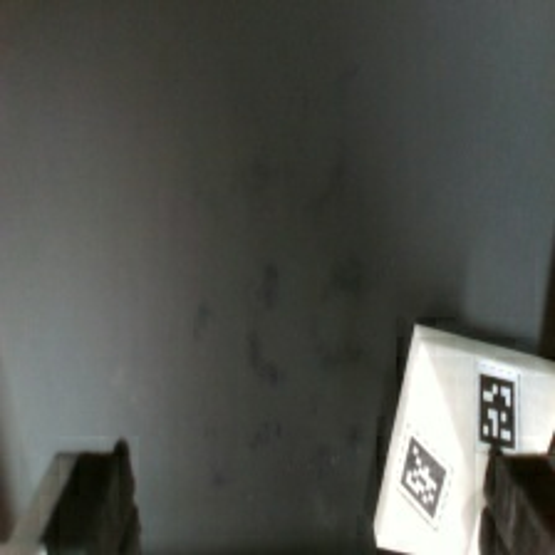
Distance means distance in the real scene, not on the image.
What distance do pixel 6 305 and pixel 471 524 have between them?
0.27m

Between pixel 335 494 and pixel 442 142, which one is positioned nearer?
pixel 442 142

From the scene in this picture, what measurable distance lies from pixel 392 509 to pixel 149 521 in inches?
6.03

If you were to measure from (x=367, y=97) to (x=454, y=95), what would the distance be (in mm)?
41

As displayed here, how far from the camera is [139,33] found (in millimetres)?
178

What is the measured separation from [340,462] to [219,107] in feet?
0.46

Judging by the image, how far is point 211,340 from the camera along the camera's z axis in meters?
0.22

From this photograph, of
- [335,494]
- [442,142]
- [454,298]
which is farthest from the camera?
[335,494]

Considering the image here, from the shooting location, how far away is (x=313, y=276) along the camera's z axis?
0.688 feet

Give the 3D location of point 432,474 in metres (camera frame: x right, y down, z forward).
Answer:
(0.086, 0.065, 0.224)

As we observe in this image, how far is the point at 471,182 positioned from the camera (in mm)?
197

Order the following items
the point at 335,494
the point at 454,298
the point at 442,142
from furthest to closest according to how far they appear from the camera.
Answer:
the point at 335,494, the point at 454,298, the point at 442,142

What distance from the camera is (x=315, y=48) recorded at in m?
0.18

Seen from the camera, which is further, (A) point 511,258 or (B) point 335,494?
(B) point 335,494

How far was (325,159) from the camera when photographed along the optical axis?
0.19 metres

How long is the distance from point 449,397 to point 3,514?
0.905ft

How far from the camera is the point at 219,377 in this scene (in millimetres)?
226

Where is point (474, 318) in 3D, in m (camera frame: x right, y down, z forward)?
(0.107, 0.014, 0.217)

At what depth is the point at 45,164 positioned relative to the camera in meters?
0.19

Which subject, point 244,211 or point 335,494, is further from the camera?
point 335,494

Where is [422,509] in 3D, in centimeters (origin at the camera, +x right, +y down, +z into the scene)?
(8.3, 7.8, 23.1)

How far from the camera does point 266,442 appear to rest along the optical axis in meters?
0.24

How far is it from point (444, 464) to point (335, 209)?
0.340ft
